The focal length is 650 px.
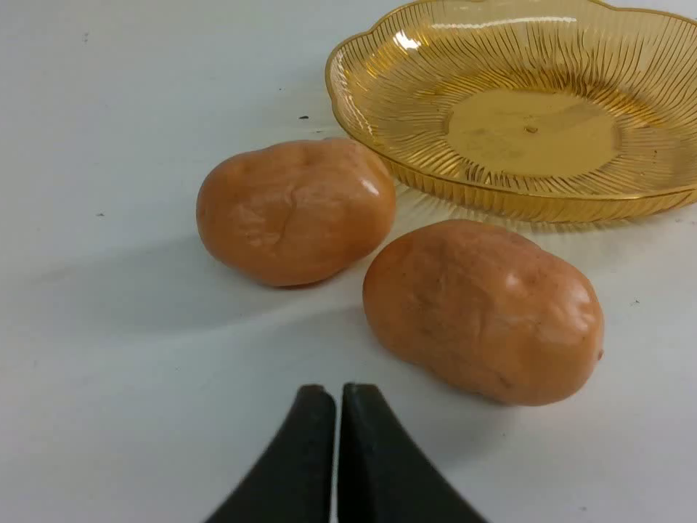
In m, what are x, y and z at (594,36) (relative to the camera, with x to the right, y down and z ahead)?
(0.167, -0.153, 0.457)

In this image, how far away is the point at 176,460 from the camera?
238 mm

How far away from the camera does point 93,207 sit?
34.7 centimetres

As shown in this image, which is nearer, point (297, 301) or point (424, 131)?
point (297, 301)

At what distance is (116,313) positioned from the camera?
0.291 metres

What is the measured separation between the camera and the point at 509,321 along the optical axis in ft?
0.730

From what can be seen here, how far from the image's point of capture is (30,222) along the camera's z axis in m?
0.338

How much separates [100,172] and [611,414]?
0.951ft

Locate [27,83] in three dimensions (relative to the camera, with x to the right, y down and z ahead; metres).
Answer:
(-0.221, -0.123, 0.447)

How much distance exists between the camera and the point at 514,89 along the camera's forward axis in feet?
1.456

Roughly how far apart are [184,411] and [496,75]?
1.049 ft

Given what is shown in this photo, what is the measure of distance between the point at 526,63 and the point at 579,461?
0.305 meters

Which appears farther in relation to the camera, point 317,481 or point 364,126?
point 364,126

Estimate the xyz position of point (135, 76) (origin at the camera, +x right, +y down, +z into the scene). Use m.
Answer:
(-0.149, -0.129, 0.455)

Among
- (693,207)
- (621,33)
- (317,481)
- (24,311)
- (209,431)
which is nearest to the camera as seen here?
(317,481)

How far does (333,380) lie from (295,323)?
3.5 centimetres

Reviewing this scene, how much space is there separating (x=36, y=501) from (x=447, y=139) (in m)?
0.290

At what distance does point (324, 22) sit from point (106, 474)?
0.400m

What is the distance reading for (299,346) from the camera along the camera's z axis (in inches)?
10.95

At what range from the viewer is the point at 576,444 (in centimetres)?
24.6

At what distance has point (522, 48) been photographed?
0.464 metres

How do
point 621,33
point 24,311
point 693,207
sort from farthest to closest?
1. point 621,33
2. point 693,207
3. point 24,311

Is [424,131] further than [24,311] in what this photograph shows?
Yes
